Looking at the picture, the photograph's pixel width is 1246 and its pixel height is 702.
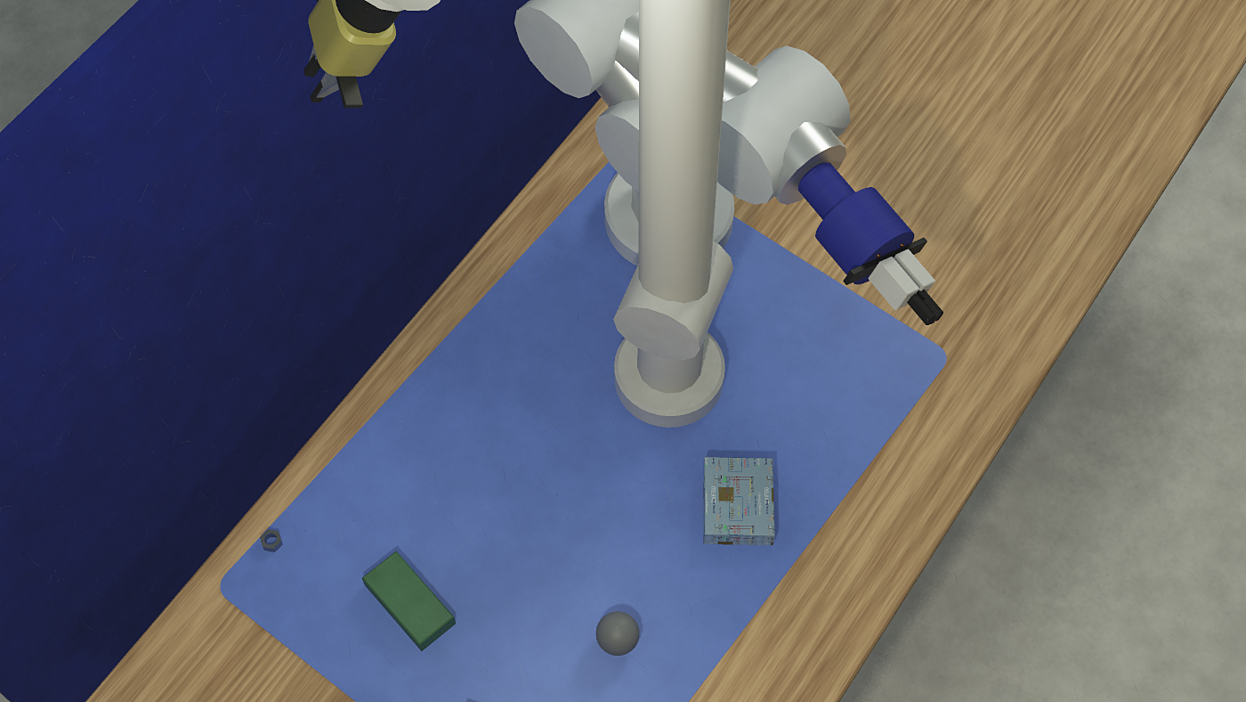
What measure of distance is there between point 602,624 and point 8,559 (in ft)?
2.44

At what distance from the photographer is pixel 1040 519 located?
2443 millimetres

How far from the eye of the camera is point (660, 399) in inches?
69.09

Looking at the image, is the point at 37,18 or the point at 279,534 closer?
the point at 279,534

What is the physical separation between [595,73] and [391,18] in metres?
0.29

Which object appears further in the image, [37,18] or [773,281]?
[37,18]

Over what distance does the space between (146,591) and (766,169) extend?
3.695 feet

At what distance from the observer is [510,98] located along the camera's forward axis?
2.47 metres

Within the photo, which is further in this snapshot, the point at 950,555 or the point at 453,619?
the point at 950,555

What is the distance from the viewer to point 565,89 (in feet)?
5.67

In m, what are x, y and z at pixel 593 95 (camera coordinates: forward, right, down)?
(2.750, -0.048, -0.415)

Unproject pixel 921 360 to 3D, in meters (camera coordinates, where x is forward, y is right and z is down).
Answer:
(1.817, 0.321, 0.010)

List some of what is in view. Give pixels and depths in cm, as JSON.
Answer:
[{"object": "box", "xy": [739, 501], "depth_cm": 170.9}, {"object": "ball", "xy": [618, 633], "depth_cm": 162.8}]

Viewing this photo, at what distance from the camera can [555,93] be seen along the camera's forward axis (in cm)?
261.0

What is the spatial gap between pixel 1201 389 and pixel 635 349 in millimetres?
1147

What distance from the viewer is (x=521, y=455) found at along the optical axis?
1.76 meters

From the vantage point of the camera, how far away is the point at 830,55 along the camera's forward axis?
201.4 centimetres

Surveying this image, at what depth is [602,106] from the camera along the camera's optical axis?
1.98m
